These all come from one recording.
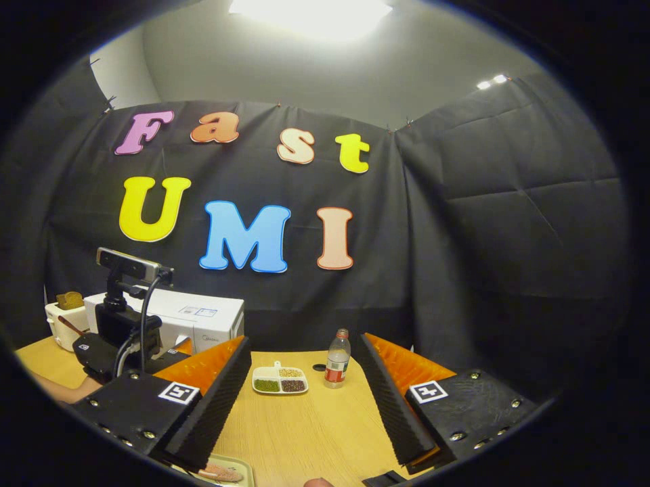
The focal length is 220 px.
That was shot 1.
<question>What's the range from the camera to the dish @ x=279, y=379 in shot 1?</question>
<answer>48.0 cm.</answer>
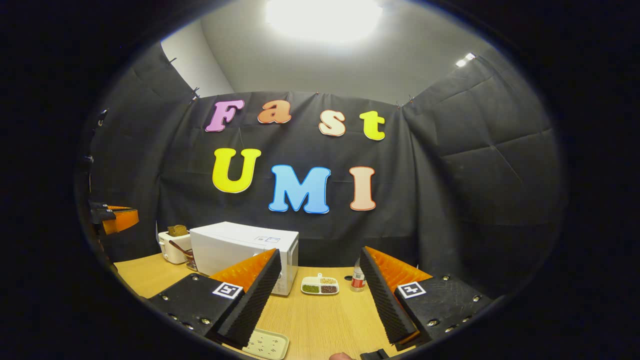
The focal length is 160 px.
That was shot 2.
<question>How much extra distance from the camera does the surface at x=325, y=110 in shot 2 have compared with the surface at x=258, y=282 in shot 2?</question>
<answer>95.3 cm.</answer>
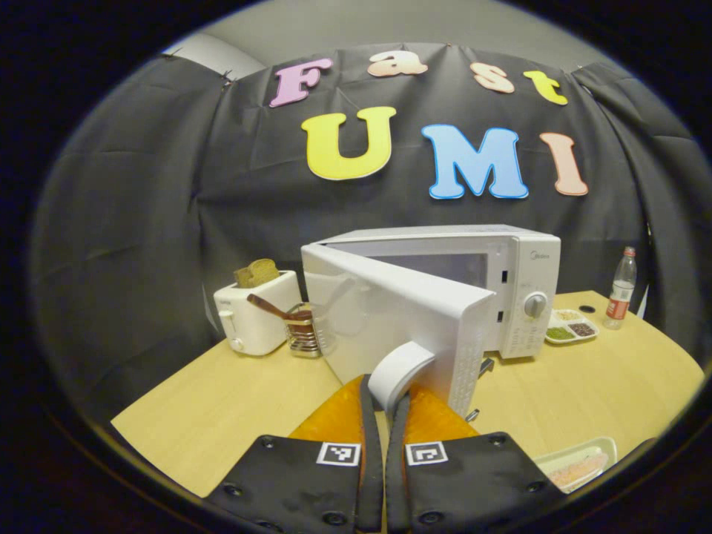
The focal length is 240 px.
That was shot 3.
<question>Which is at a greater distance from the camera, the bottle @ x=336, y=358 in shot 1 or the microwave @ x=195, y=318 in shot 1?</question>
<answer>The bottle.</answer>
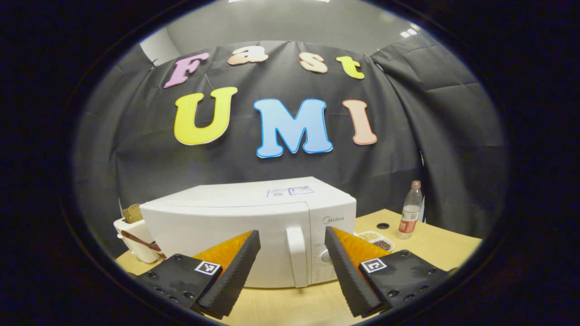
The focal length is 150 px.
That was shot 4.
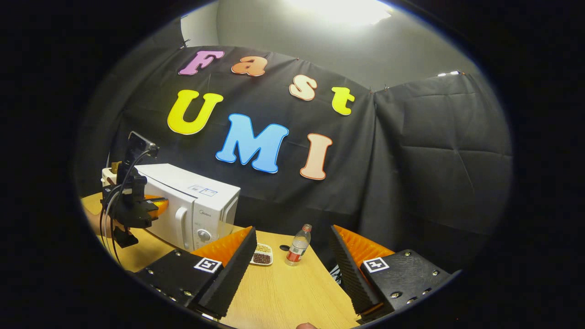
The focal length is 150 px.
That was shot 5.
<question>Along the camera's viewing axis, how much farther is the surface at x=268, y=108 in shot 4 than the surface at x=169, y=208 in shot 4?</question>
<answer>47.9 cm.</answer>
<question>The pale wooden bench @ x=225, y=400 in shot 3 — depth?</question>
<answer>34.2 cm.</answer>
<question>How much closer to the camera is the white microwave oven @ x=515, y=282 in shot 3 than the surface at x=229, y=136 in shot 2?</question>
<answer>59.3 cm.</answer>
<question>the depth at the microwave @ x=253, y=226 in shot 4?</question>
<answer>19.5 cm.</answer>
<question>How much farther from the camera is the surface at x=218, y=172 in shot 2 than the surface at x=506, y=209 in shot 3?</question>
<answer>16.6 cm.</answer>
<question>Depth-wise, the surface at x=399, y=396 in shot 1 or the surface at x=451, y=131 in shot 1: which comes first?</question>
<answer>The surface at x=399, y=396 in shot 1.</answer>
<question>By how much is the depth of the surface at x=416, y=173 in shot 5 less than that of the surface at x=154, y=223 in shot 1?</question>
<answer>12.1 cm.</answer>
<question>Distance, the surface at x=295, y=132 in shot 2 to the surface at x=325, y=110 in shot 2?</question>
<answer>29.4 cm.</answer>
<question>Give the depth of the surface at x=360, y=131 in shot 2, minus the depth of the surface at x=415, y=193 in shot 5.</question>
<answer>48.5 cm.</answer>
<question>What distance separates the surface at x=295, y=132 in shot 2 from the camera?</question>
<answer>97.6 cm.</answer>
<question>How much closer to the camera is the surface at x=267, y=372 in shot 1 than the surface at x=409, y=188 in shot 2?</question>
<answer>38.8 cm.</answer>
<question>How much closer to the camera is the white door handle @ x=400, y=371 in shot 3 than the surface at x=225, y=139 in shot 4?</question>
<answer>49.9 cm.</answer>
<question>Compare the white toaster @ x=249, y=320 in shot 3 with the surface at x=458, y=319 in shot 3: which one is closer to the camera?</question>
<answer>The surface at x=458, y=319 in shot 3.</answer>
